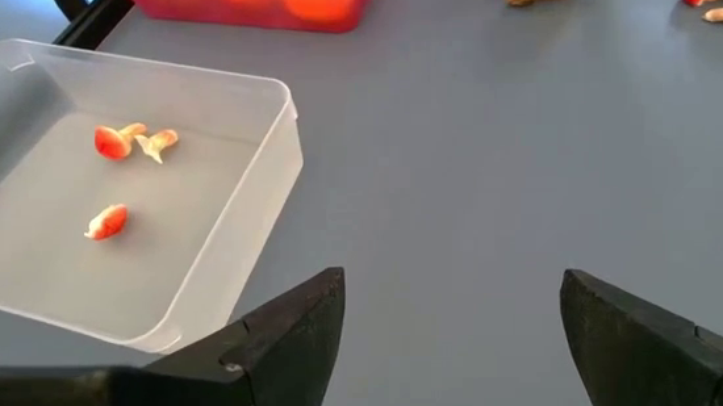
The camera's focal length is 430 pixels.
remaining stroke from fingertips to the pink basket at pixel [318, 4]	13.2 inches
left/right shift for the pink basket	left by 3.9 inches
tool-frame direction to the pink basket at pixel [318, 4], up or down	up
